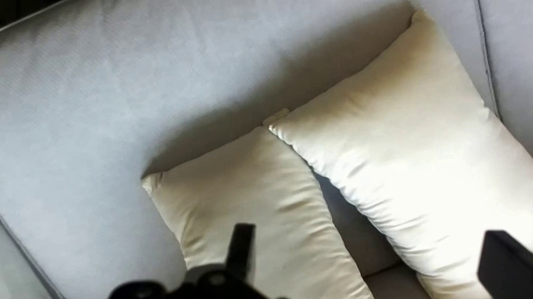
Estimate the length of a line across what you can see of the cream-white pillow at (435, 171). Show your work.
Physical span ≈ 24.1 cm
Endpoints: (370, 219), (501, 123)
Apparent span = √((501 - 370)² + (219 - 123)²) = 162 px
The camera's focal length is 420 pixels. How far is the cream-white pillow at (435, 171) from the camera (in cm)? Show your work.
Depth = focal length × physical span / apparent span = 420 × 24.1 / 162 = 62.5 cm
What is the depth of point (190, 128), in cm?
68.3
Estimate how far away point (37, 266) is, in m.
0.746
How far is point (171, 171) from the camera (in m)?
0.665
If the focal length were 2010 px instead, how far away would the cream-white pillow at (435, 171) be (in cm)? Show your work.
Depth = focal length × physical span / apparent span = 2010 × 24.1 / 162 = 299.0 cm
